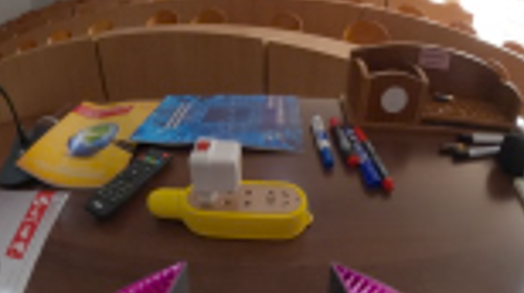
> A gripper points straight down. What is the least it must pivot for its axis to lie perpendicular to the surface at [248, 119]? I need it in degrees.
2
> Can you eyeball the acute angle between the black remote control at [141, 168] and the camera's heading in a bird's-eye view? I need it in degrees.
24
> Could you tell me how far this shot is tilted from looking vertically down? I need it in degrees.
56
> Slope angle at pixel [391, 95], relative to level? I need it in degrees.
87
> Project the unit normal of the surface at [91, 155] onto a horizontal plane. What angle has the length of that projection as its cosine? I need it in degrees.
88
